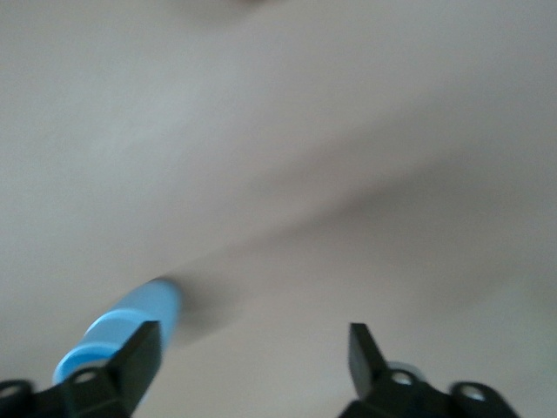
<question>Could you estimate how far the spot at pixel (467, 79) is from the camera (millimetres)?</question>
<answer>It's 397 millimetres away.</answer>
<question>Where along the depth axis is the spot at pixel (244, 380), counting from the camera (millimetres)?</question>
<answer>It's roughly 487 millimetres from the lens.</answer>
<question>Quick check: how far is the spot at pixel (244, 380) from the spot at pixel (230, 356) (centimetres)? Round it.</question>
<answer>Approximately 5 centimetres.</answer>
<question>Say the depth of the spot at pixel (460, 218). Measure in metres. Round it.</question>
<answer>Its depth is about 0.44 metres.</answer>
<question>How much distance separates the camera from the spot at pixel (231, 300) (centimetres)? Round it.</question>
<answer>The depth is 46 centimetres.</answer>
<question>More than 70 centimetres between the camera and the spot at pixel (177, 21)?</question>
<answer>no</answer>
